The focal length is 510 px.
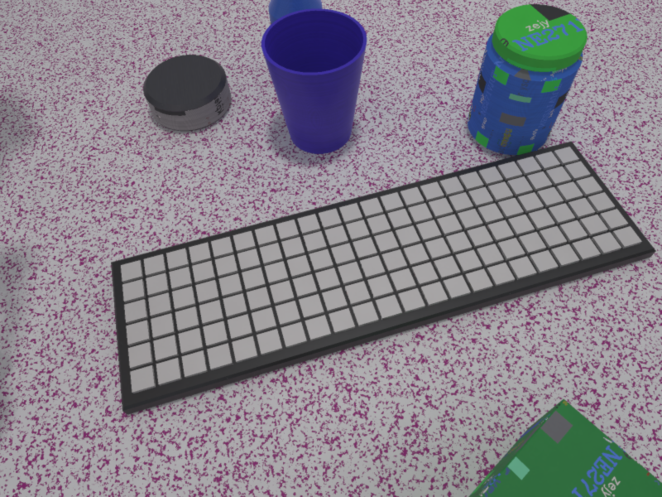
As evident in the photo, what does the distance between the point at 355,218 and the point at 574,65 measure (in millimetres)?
218

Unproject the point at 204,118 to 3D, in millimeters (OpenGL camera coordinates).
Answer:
(-128, 131, -517)

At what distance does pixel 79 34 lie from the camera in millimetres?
625

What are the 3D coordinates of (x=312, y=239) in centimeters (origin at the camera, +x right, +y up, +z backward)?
(-1.6, 0.7, -43.1)

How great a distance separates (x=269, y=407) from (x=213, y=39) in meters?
0.45

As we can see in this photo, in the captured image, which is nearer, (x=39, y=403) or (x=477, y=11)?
(x=39, y=403)

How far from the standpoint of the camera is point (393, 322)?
0.39m

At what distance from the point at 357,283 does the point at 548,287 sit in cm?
15.6

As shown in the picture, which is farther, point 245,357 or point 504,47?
point 504,47

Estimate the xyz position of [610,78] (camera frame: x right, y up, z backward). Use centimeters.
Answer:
(30.0, 18.3, -54.9)

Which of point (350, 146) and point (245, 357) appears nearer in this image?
point (245, 357)

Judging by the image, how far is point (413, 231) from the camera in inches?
16.99

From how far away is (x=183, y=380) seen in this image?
0.37 m

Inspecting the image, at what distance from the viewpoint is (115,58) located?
0.60 meters

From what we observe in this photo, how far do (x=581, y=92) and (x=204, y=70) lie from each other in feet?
1.29

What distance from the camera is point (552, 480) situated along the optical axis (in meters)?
0.28

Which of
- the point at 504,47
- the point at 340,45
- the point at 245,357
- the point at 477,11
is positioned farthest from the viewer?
the point at 477,11

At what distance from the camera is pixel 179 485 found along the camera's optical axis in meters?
0.35

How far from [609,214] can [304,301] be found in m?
0.27

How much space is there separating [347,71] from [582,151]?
0.25 m

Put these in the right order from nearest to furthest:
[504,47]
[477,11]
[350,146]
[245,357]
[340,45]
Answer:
[245,357], [504,47], [340,45], [350,146], [477,11]

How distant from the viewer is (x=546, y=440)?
28.7cm

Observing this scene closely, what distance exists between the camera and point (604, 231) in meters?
0.43
